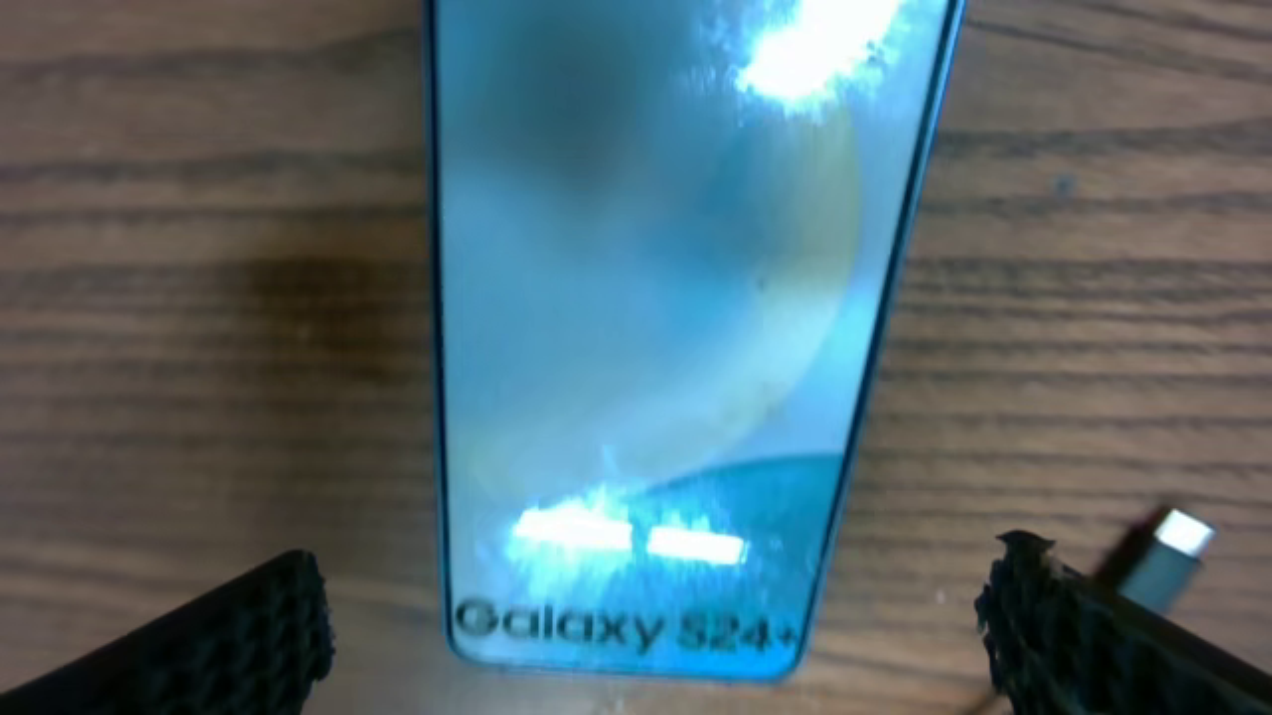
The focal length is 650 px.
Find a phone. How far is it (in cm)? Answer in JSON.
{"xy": [682, 140], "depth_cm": 9.6}
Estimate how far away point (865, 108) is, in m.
0.10
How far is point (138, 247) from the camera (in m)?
0.11
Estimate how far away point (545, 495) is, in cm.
11.8
